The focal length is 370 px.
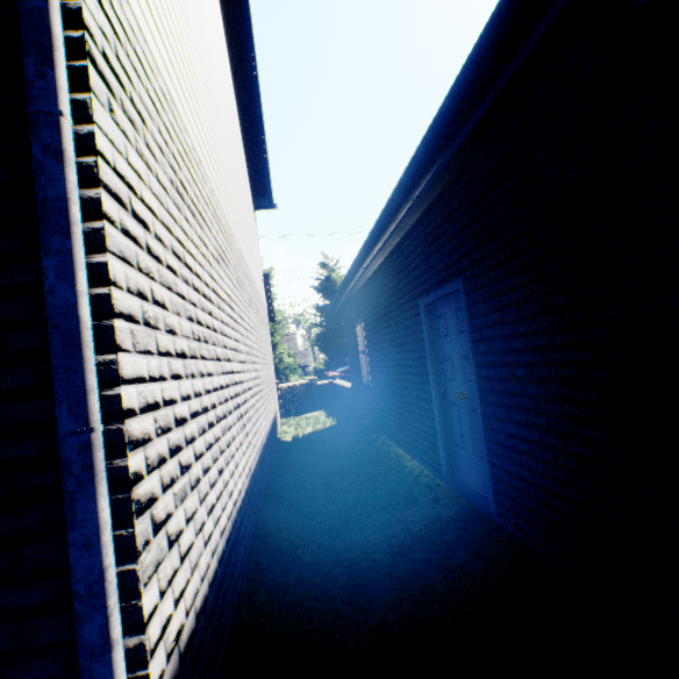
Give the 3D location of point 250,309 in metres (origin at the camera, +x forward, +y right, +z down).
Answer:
(6.21, -1.46, -0.48)

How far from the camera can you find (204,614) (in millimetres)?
1865

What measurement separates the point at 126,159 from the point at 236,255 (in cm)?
364

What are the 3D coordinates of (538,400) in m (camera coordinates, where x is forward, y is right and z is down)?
(2.65, 1.45, 0.45)

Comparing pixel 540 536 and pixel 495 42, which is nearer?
pixel 495 42

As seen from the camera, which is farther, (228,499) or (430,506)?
(430,506)

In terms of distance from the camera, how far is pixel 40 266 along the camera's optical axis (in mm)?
1300

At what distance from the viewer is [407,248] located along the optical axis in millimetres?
5061

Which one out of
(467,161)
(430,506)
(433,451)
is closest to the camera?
(467,161)

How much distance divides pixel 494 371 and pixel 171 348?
257 centimetres

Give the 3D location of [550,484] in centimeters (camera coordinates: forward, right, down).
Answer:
(263, 152, 105)

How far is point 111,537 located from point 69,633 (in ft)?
1.20

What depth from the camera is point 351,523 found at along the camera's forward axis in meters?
3.99

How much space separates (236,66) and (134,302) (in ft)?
33.9

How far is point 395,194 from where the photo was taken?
3974 mm

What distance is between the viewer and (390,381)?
6.85 meters

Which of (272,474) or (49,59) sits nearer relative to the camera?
(49,59)

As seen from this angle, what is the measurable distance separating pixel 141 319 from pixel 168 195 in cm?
98

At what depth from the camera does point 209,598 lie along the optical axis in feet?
6.55

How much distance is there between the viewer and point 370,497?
179 inches

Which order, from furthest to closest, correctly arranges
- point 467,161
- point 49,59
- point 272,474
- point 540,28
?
point 272,474 > point 467,161 > point 540,28 > point 49,59

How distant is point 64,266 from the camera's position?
1189 millimetres

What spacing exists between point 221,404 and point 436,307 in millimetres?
2820
